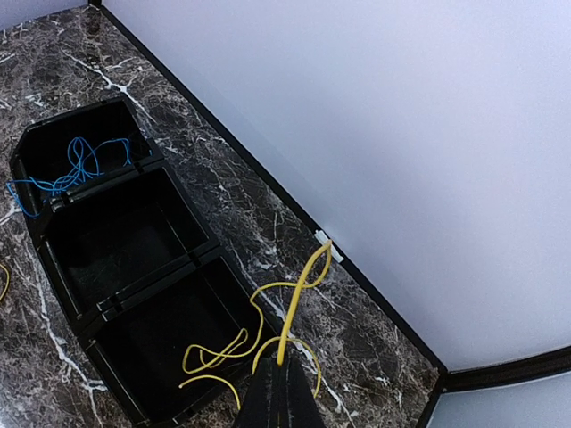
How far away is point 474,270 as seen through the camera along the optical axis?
1.176 feet

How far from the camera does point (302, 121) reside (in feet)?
1.380

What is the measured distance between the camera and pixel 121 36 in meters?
0.512

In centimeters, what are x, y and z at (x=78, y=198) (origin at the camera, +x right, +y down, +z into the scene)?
(-20.2, -1.6, 26.6)

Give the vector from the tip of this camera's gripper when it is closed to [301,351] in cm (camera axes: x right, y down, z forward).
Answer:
(3.1, 12.8, 27.9)

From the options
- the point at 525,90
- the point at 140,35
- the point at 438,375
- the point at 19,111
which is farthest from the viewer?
the point at 140,35

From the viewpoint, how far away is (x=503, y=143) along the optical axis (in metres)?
0.262

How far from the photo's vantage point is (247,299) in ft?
0.991

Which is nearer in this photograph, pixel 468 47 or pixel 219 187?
pixel 468 47

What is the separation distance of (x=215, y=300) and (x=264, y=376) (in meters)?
0.293

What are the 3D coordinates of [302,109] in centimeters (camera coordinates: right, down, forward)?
(3.6, -14.7, 40.9)

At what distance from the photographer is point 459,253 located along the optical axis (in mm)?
364

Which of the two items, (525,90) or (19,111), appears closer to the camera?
(525,90)

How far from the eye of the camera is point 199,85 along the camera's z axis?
1.670ft

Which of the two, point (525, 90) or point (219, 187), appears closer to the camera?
point (525, 90)

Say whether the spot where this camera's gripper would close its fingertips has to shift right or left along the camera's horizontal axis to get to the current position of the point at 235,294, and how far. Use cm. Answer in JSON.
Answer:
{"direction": "left", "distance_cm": 4.4}

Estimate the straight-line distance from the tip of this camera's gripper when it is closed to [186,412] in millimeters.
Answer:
193

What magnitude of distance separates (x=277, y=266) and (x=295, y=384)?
0.349 meters

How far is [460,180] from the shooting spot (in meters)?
0.318

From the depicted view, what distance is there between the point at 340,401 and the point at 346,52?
450mm

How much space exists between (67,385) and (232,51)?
0.500 meters

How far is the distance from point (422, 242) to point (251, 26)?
1.288 feet

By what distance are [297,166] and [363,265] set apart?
19.6 cm

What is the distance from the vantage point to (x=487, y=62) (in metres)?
0.232

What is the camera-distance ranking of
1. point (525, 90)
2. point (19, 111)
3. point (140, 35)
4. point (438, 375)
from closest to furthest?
point (525, 90), point (19, 111), point (438, 375), point (140, 35)

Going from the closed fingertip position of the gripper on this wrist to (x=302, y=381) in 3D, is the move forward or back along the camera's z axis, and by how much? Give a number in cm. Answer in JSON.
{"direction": "back", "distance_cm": 1.9}

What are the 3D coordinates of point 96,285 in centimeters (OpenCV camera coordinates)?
(-20.7, 8.2, 30.3)
